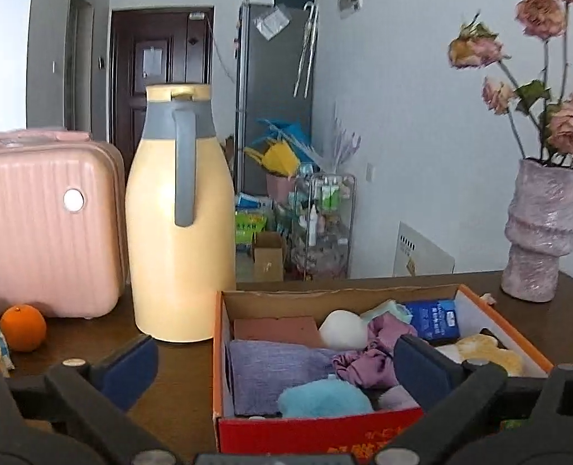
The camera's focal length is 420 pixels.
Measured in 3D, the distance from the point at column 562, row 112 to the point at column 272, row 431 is forty-nine centimetres.
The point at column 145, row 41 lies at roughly four hundred fifteen centimetres from the camera.
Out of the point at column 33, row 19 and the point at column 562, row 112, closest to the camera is the point at column 562, row 112.
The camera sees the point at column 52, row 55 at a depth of two hundred fifty-five centimetres.
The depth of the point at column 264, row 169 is two hundred eighty-six centimetres.
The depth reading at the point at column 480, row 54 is forty-one centimetres.
